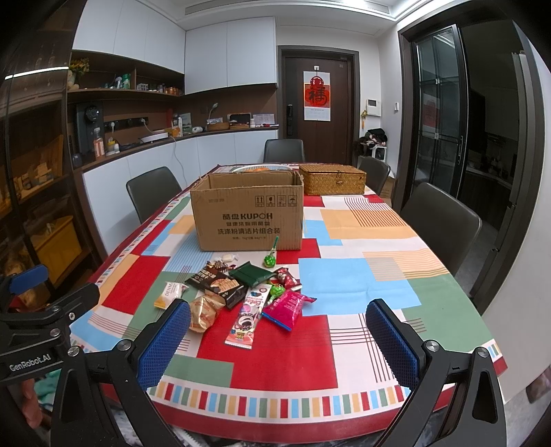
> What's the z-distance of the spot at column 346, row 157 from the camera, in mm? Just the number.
2587
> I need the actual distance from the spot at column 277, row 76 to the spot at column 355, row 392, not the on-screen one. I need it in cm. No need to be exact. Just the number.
241
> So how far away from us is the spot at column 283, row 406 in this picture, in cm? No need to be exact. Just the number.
19
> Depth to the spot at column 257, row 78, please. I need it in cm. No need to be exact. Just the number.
172
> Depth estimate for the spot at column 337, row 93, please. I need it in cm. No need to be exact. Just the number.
216
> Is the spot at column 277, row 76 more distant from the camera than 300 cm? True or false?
False.
